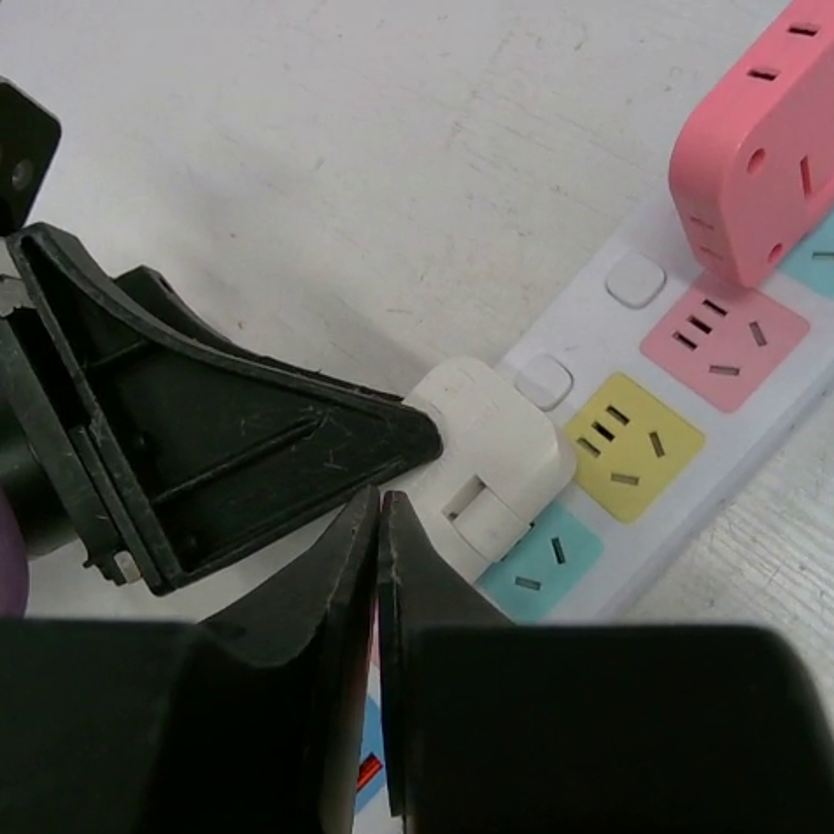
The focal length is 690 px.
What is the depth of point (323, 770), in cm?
6.3
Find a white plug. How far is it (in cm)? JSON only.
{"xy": [507, 463], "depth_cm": 19.2}
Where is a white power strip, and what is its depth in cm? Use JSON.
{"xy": [777, 346], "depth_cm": 18.9}
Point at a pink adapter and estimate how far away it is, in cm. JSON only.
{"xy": [815, 100], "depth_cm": 15.6}
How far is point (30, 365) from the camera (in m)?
0.182
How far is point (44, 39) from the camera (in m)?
0.425
